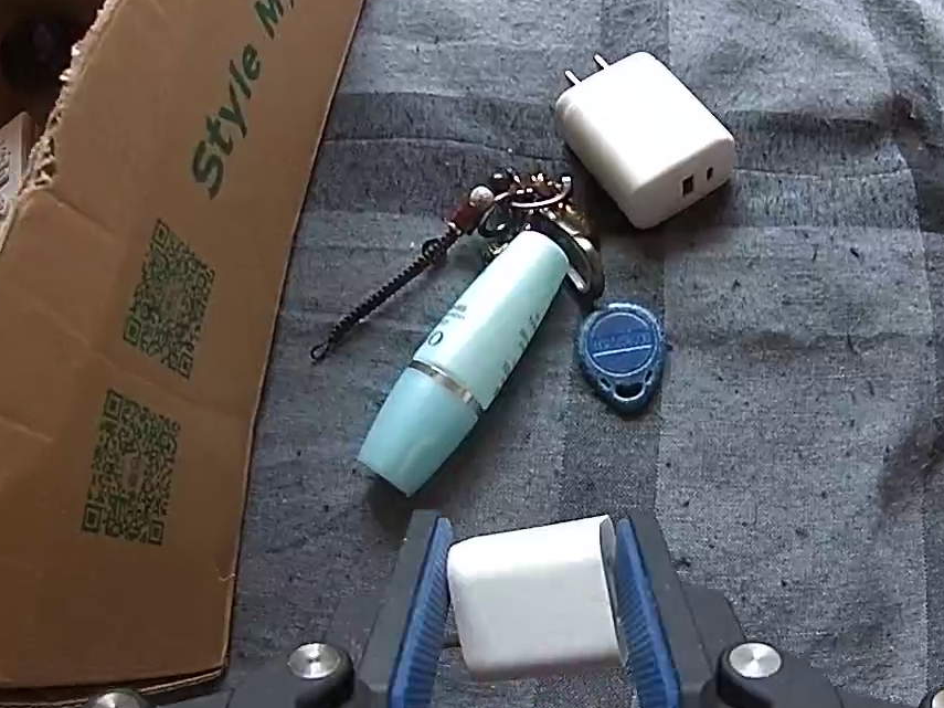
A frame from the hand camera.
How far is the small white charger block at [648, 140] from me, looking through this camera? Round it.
The photo places the small white charger block at [648, 140] at a depth of 8 in.

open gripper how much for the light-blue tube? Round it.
The light-blue tube is approximately 1 in in width.

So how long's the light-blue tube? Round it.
The estimate for the length of the light-blue tube is 3 in.

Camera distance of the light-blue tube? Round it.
The light-blue tube sits 7 in from the camera.

